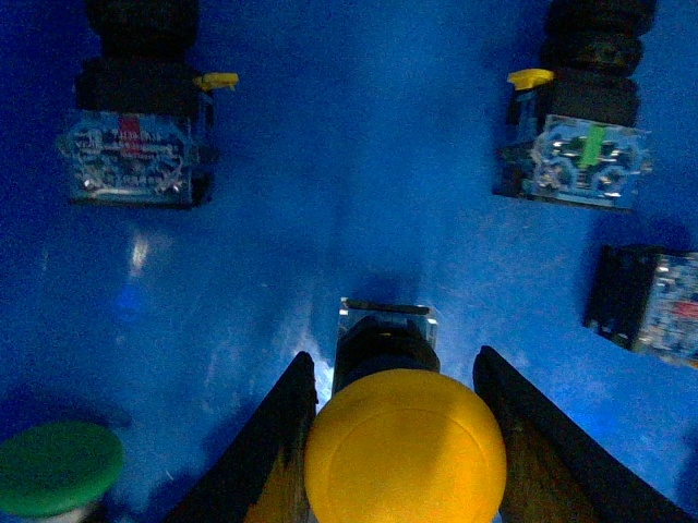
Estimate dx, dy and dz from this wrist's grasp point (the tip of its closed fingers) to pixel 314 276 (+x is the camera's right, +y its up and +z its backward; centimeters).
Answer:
(-2.1, 1.9, -5.2)

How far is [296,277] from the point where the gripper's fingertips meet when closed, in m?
0.06

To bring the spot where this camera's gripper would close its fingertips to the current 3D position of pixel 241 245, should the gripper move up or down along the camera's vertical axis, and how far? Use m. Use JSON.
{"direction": "up", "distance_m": 0.029}

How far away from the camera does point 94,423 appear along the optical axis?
0.505 feet

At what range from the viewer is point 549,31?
13.5 centimetres

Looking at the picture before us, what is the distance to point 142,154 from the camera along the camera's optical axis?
11.4cm

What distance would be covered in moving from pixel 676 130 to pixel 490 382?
13.3 cm

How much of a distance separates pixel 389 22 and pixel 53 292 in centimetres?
14.6

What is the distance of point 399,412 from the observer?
75 mm

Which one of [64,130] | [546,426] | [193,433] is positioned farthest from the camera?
[193,433]

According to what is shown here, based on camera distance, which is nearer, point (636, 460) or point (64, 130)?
point (64, 130)

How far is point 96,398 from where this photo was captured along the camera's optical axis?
15.4 cm

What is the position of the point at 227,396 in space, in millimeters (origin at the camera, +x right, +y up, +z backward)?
(-44, -47, -158)

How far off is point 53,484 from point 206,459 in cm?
4.9

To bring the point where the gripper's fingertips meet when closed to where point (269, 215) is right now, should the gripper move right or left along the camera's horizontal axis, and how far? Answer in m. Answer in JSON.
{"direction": "left", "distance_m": 0.036}

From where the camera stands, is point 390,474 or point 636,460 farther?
point 636,460

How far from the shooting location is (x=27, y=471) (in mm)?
127

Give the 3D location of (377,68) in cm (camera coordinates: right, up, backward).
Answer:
(1.0, 6.7, -14.6)

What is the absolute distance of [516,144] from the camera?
0.14 meters

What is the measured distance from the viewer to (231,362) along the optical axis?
157 millimetres

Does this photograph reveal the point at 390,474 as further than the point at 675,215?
No

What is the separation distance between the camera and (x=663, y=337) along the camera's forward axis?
13.6cm

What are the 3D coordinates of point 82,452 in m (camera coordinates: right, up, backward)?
(-0.086, -0.059, -0.139)

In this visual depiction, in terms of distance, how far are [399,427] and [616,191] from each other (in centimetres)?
10.3

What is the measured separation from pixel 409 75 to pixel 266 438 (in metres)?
0.12

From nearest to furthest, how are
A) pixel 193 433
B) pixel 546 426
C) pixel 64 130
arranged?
1. pixel 546 426
2. pixel 64 130
3. pixel 193 433

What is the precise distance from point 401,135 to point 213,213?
0.07 meters
